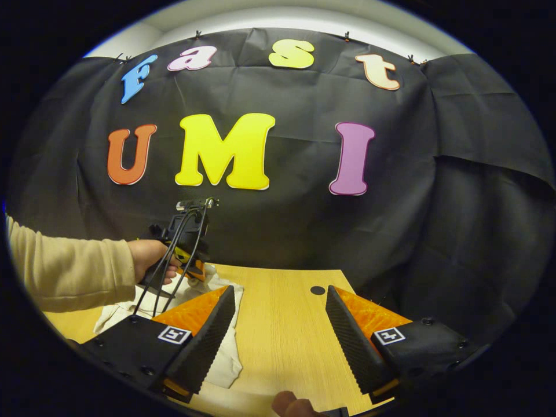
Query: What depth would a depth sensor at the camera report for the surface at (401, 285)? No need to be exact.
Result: The surface at (401, 285) sits about 0.72 metres away.
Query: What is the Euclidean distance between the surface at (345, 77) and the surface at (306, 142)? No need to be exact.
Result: roughly 0.43 metres
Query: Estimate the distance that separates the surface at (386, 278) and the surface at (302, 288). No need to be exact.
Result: Somewhere around 0.52 metres.
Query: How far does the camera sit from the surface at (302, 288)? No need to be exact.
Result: Roughly 0.65 metres from the viewpoint.
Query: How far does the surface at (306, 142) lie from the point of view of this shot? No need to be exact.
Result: Roughly 0.68 metres from the viewpoint.
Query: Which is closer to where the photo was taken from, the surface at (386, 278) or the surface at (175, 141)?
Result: It looks like the surface at (175, 141) is nearer.
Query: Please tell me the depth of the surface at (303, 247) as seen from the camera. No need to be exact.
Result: It's about 0.78 metres away.
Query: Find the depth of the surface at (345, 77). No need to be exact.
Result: 0.59 metres.
